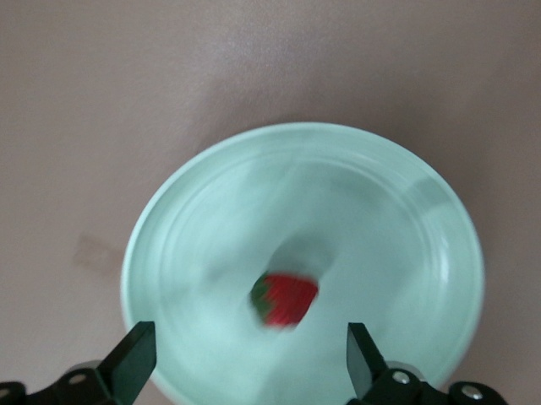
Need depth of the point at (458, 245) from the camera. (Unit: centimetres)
about 17.7 centimeters
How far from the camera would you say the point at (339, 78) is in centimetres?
about 17.4 centimeters
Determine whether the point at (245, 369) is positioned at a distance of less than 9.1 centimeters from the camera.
no
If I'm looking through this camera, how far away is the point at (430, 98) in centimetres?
about 17.7 centimeters
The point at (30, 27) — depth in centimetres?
about 16.7 centimeters
